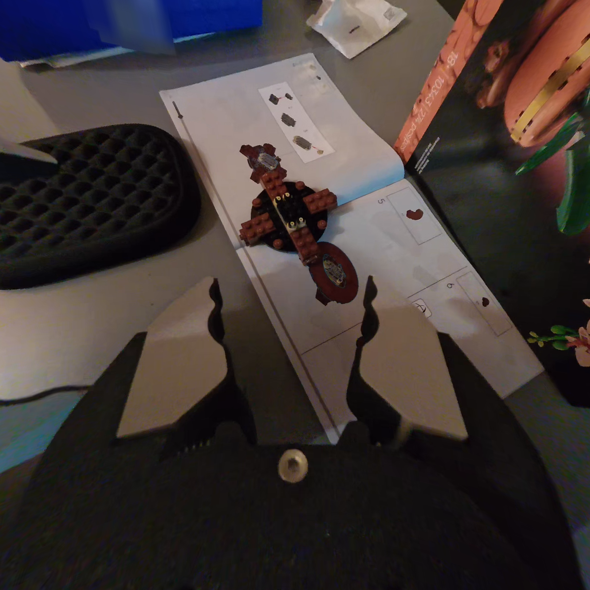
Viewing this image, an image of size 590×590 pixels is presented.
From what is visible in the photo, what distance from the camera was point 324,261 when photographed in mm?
209

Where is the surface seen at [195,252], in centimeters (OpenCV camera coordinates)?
(-8.3, -3.5, 20.6)

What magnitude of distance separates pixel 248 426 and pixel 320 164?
231mm

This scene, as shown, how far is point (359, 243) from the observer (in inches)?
8.50

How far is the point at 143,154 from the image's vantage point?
209 mm

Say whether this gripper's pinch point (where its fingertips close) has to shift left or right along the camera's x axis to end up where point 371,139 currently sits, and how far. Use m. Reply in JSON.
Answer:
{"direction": "right", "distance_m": 0.078}

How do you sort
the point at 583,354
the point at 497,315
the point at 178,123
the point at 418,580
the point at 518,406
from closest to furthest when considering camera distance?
1. the point at 418,580
2. the point at 583,354
3. the point at 518,406
4. the point at 497,315
5. the point at 178,123

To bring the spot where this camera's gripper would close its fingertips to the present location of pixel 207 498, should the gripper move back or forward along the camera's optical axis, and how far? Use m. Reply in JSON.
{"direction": "back", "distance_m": 0.098}

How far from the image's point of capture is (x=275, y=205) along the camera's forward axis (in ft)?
0.676

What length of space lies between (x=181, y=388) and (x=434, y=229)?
238mm

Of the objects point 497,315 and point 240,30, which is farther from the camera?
point 240,30

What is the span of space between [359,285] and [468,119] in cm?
13.8

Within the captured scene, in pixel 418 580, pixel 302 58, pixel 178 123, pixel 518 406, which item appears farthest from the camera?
pixel 302 58

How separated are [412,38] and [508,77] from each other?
250 millimetres

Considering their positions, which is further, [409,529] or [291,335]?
[291,335]

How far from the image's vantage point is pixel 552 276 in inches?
6.37

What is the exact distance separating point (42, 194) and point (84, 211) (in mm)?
33

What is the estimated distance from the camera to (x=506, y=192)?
169 mm

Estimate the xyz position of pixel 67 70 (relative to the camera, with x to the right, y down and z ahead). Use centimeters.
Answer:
(-23.7, -23.4, 25.8)

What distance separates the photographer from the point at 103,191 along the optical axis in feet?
0.650

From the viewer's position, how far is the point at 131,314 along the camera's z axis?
18.8 centimetres

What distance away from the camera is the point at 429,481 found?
0.047 metres

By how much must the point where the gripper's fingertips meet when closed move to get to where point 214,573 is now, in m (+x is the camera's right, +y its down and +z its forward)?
(-0.011, 0.052, -0.106)

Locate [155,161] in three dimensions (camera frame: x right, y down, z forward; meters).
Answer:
(-0.120, -0.115, 0.213)

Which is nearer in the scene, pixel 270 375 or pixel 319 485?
pixel 319 485

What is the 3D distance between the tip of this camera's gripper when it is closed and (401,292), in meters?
0.109
